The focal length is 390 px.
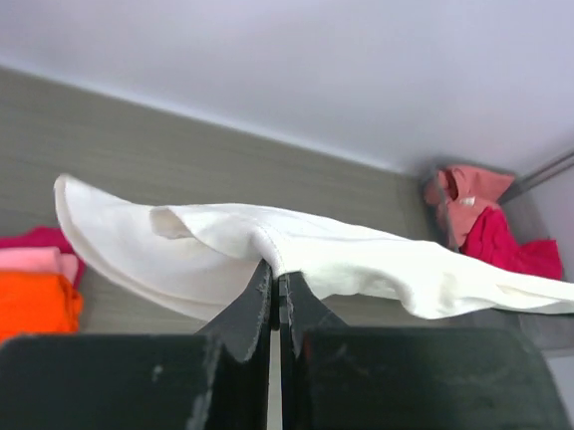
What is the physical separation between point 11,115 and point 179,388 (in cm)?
71.3

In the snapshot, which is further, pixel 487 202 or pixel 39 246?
pixel 487 202

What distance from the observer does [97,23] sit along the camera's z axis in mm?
563

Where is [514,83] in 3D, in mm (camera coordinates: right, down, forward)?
(394, -228, 673)

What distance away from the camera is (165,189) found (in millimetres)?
639

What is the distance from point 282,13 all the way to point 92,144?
356mm

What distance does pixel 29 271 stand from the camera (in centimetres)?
45.0

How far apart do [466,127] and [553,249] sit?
0.334 m

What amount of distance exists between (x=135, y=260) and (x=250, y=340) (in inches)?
4.35

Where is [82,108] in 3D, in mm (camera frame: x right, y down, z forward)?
(-338, -175, 644)

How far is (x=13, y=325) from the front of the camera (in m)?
0.427

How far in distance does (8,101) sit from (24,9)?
139 mm

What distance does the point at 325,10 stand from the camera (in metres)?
0.551

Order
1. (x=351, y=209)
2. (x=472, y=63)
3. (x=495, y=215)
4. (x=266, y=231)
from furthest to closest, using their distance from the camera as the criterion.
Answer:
(x=495, y=215), (x=351, y=209), (x=472, y=63), (x=266, y=231)

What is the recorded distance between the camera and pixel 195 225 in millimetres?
160

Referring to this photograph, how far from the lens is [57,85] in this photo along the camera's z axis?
0.644 meters

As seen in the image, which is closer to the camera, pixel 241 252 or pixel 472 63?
pixel 241 252

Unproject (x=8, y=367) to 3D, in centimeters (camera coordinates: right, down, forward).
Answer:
(-2.3, 1.3, 3.1)

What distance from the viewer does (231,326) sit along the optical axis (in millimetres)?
83

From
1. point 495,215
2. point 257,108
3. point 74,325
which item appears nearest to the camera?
point 74,325

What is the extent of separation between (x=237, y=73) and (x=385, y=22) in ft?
0.795

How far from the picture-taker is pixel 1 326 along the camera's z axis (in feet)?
1.390

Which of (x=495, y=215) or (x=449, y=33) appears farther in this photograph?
(x=495, y=215)
